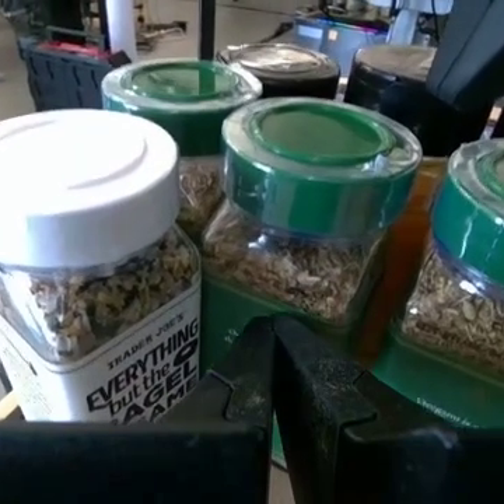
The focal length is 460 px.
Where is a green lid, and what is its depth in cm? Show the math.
Pixel: (322, 156)
Opposite edges: (228, 152), (412, 182)
Size in the image = √((412 − 228)² + (182 − 152)²) = 186 px
True size ≈ 3.7 cm
Depth = focal length × true size / size in the image = 460 × 3.7 / 186 = 9.2 cm
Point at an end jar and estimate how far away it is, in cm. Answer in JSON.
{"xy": [83, 261], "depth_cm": 7.9}
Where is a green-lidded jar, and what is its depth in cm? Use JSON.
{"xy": [185, 93], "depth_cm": 11.6}
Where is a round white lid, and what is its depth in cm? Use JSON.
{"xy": [60, 177], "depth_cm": 7.9}
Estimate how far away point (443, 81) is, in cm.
9.0
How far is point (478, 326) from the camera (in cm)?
9.0
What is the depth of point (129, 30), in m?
2.198
